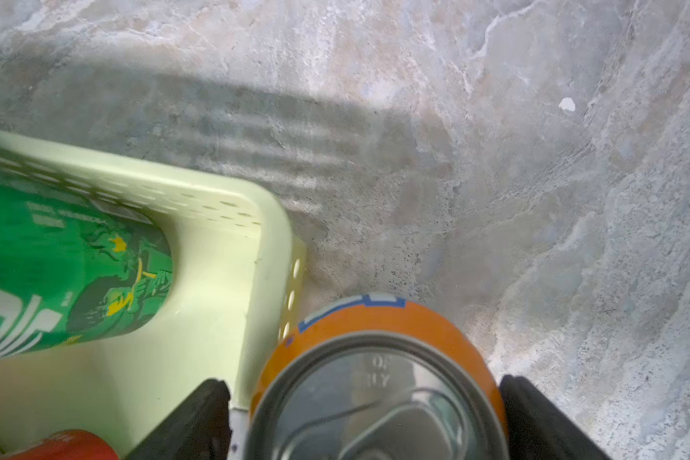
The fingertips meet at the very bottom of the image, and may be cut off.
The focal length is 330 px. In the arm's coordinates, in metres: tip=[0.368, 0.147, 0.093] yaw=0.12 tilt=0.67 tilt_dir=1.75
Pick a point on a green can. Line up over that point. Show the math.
Green can: pixel (9, 269)
Going straight down, the gripper lands at: (365, 394)
Error right in the image ≈ -0.111 m
Error up in the image ≈ 0.047 m
Image right, in the arm's axes = (cos(yaw), sin(yaw)) = (cos(0.12), sin(0.12)) = (0.993, 0.120)
Image up, in the arm's axes = (-sin(yaw), cos(yaw)) = (-0.120, 0.993)
Move = error right × image right + error up × image up = -0.111 × (0.993, 0.120) + 0.047 × (-0.120, 0.993) = (-0.116, 0.033) m
Target = tip + move = (0.368, 0.147) + (-0.116, 0.033) = (0.252, 0.180) m
Distance to move = √((-0.116)² + 0.033²) = 0.121 m
Lined up before moving (within 0.02 m)? 0.121 ≥ 0.02, so no
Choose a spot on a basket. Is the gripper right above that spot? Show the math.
Basket: pixel (108, 386)
Going straight down, the gripper lands at: (365, 394)
Error right in the image ≈ -0.139 m
Error up in the image ≈ 0.002 m
Image right, in the arm's axes = (cos(yaw), sin(yaw)) = (cos(0.12), sin(0.12)) = (0.993, 0.120)
Image up, in the arm's axes = (-sin(yaw), cos(yaw)) = (-0.120, 0.993)
Move = error right × image right + error up × image up = -0.139 × (0.993, 0.120) + 0.002 × (-0.120, 0.993) = (-0.138, -0.015) m
Target = tip + move = (0.368, 0.147) + (-0.138, -0.015) = (0.230, 0.132) m
Distance to move = √((-0.138)² + (-0.015)²) = 0.139 m
Lined up (within 0.02 m)? 0.139 ≥ 0.02, so no
